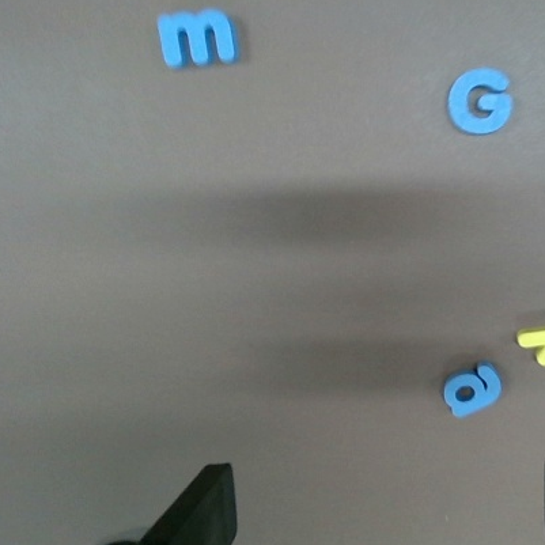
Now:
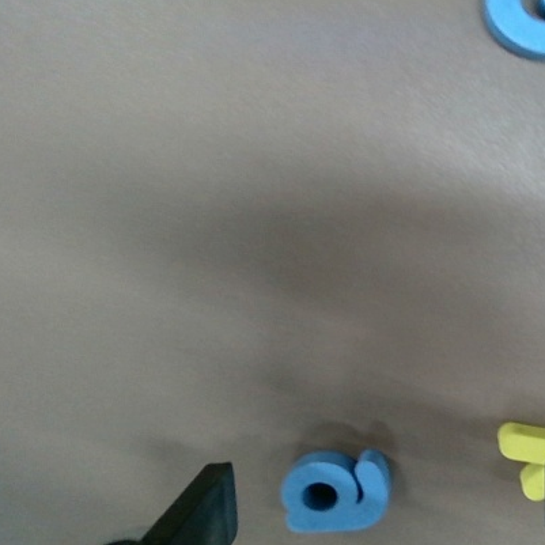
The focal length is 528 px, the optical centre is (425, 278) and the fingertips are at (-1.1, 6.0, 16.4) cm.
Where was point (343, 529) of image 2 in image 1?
[482, 405]
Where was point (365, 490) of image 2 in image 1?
[487, 382]
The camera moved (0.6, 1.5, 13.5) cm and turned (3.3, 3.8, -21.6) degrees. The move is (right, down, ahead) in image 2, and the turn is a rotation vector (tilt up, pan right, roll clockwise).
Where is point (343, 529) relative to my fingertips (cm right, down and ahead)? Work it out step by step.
In image 1: (482, 405)
Lens distortion: small
Corrected for the turn = (482, 405) rotated by (-3.3, -3.8, 21.6) degrees = (391, 442)
Disparity in y = 442 − 529 = -87 px
Pixels from centre = 442 − 278 = 164 px
Depth = (focal length × move down − pixels from centre × move ahead) ÷ disparity = (528 × 1.5 − 164 × 13.5) ÷ (-87) = (792 − 2214) ÷ (-87) = -1422 ÷ (-87) = 16.3 cm
Right of the camera = (x − centre x) × depth ÷ focal length = (343 − 425) × 16.3 ÷ 528 = -2.5 cm
Down from the camera = (y − centre y) × depth ÷ focal length = (529 − 278) × 16.3 ÷ 528 = 7.7 cm
From the fingertips = (right, down, depth) − fingertips = (-2.5, 7.7, 16.3) − (-1.1, 6.0, 16.4) = (-1.4, 1.7, -0.1) cm
Between the fingers? no
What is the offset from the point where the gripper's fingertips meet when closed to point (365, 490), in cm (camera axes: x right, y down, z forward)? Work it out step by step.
In image 1: (487, 382)
Lens distortion: small
Corrected for the turn = (487, 382) rotated by (-3.3, -3.8, 21.6) degrees = (404, 422)
Disparity in y = 422 − 490 = -68 px
Pixels from centre = 422 − 278 = 144 px
Depth = (focal length × move down − pixels from centre × move ahead) ÷ disparity = (528 × 1.5 − 144 × 13.5) ÷ (-68) = (792 − 1944) ÷ (-68) = -1152 ÷ (-68) = 16.9 cm
Right of the camera = (x − centre x) × depth ÷ focal length = (365 − 425) × 16.9 ÷ 528 = -1.9 cm
Down from the camera = (y − centre y) × depth ÷ focal length = (490 − 278) × 16.9 ÷ 528 = 6.8 cm
From the fingertips = (right, down, depth) − fingertips = (-1.9, 6.8, 16.9) − (-1.1, 6.0, 16.4) = (-0.8, 0.8, 0.5) cm
Between the fingers? yes
